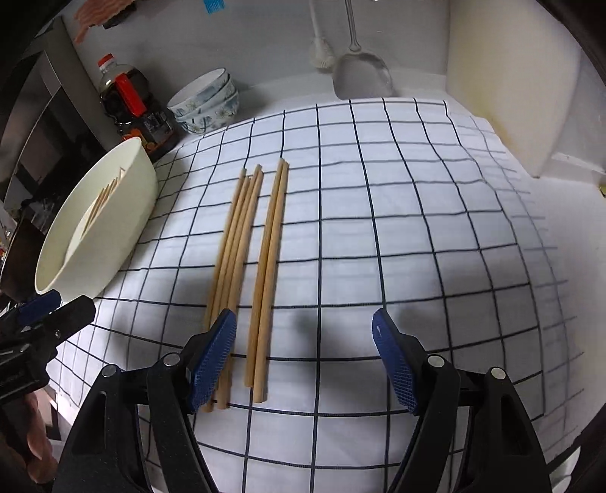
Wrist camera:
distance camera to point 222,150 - 29.2 centimetres
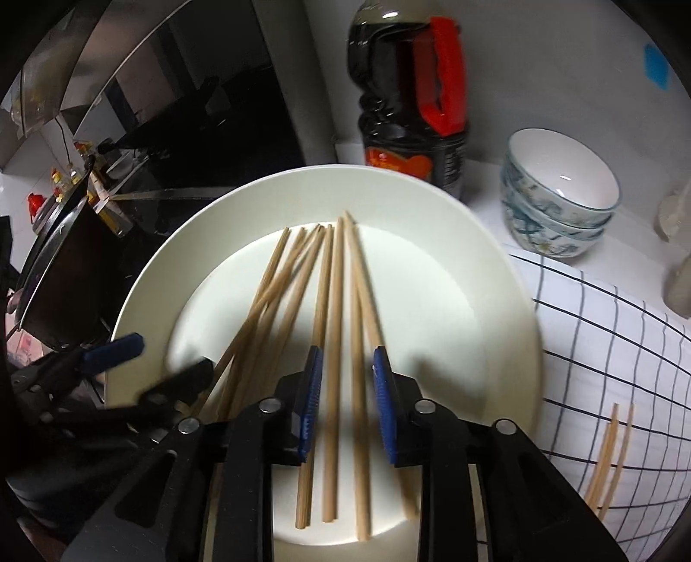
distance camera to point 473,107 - 20.7 centimetres
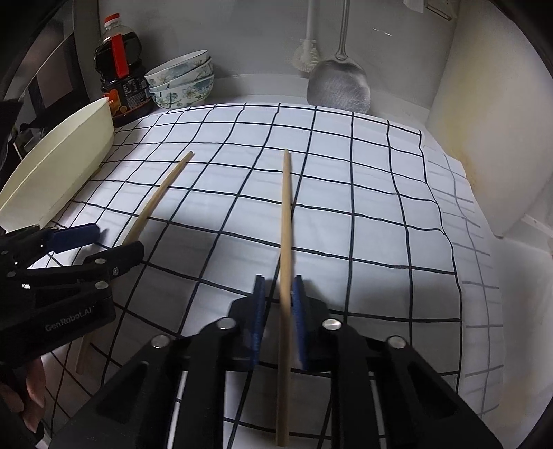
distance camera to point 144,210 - 15.9 centimetres
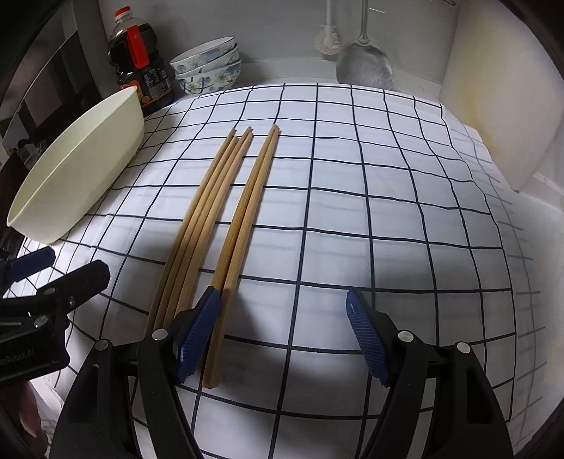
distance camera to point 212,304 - 10.4 centimetres
